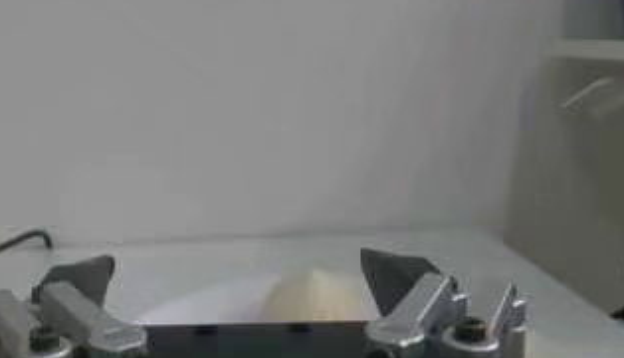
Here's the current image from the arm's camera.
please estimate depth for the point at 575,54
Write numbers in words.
seven hundred twenty millimetres
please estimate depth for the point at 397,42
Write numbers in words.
seven hundred fifty-eight millimetres
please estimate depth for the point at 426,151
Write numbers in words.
seven hundred ninety-five millimetres
